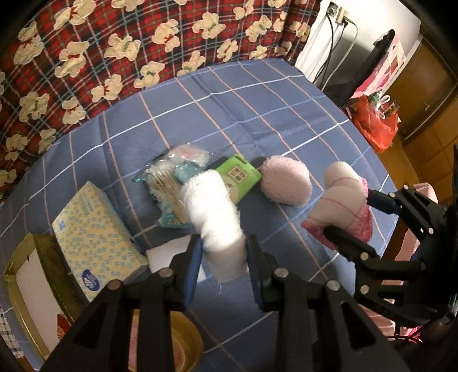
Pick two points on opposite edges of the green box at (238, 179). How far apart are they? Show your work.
Actual size ~ 4.8 cm
Endpoints: (221, 164), (249, 190)
Size in the image = sqrt((249 - 221)**2 + (190 - 164)**2) = 38 px
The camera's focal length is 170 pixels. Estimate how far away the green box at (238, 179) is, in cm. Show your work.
Depth = focal length * actual size / size in the image = 170 * 4.8 / 38 = 21.5 cm
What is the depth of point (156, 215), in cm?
22.5
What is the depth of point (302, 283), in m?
0.067
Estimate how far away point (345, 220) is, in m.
0.120
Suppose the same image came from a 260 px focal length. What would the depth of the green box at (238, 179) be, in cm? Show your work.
Depth = focal length * actual size / size in the image = 260 * 4.8 / 38 = 32.8 cm
